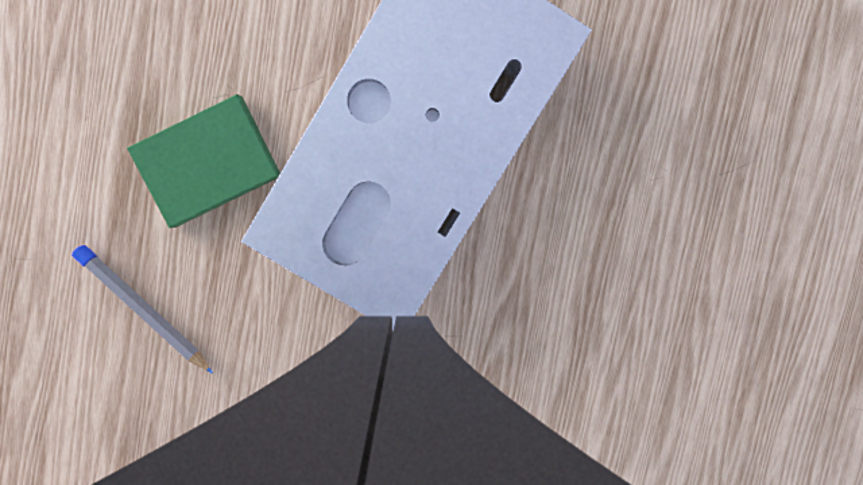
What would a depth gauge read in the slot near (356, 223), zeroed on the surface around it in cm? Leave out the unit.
0.8
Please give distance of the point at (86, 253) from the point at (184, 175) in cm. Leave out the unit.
7.5
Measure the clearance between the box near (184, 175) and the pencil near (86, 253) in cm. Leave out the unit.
4.4
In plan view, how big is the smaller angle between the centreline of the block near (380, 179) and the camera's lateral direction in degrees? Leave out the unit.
58
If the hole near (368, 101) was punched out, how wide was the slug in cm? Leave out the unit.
2.3
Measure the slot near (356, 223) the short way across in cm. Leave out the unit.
2.4
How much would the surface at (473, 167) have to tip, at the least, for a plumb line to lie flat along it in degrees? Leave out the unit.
90
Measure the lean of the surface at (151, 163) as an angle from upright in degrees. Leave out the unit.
90
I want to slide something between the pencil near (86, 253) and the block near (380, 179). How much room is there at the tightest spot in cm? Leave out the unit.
7.6
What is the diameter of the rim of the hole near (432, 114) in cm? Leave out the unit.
0.7
